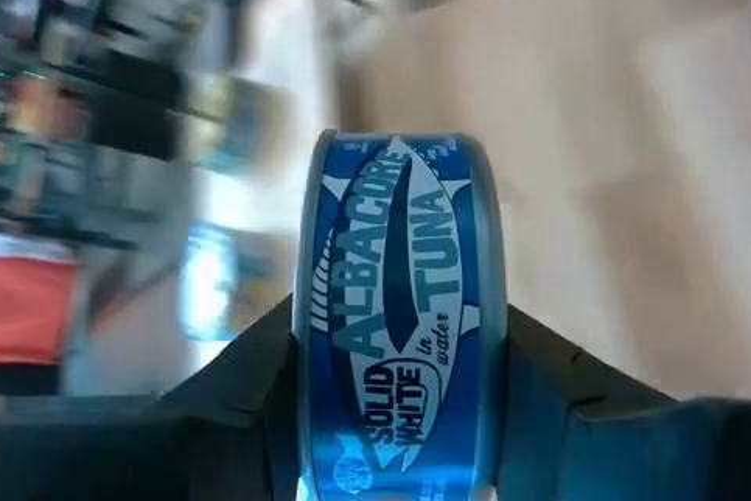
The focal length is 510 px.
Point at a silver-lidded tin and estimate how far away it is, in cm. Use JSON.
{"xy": [397, 294], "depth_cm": 8.1}
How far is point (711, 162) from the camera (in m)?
0.189
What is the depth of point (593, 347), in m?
0.212
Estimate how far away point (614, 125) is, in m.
0.221
